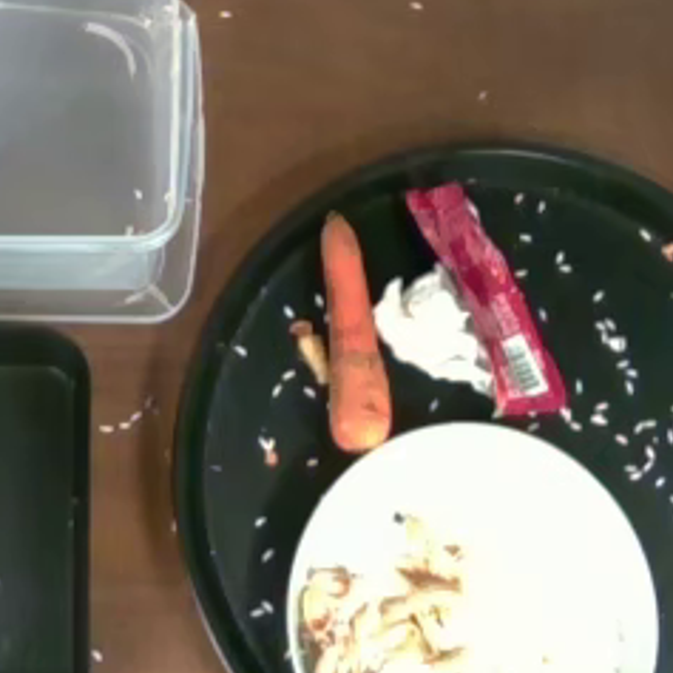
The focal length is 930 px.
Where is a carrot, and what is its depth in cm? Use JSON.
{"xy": [362, 384], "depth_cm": 45.4}
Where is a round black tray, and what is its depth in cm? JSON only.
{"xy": [575, 214], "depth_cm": 52.5}
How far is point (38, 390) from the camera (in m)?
0.460
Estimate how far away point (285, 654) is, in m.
0.443
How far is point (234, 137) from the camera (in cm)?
51.0
